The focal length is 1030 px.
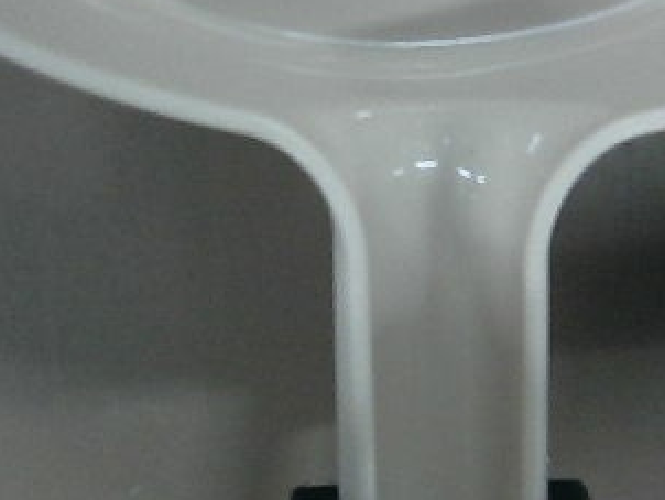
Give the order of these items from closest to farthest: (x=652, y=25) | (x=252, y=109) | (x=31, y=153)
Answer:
(x=252, y=109), (x=652, y=25), (x=31, y=153)

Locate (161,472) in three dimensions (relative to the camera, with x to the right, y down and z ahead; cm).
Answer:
(-3.7, 4.8, 22.2)

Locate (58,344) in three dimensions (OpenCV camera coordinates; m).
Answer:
(-0.057, 0.020, 0.216)

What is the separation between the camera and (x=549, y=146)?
153mm

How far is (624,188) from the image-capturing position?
0.693 ft

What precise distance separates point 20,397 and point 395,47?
107 mm

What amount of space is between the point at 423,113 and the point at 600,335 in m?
0.083

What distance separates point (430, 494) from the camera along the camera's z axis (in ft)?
0.515

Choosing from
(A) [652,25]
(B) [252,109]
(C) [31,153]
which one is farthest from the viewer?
(C) [31,153]

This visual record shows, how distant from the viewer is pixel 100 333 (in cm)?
21.6

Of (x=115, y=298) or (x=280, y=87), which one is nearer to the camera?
(x=280, y=87)

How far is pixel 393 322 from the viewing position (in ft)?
0.509

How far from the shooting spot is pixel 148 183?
210mm

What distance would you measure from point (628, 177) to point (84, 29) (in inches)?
4.35

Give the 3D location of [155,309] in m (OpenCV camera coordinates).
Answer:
(-0.037, 0.012, 0.215)

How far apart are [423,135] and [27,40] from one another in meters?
0.062

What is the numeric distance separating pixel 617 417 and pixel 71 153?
12.7 centimetres

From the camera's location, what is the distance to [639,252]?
214 millimetres

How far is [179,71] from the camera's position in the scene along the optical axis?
0.552 ft

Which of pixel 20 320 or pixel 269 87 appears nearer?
pixel 269 87

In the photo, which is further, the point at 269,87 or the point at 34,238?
the point at 34,238

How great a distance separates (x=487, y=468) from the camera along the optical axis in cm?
15.5
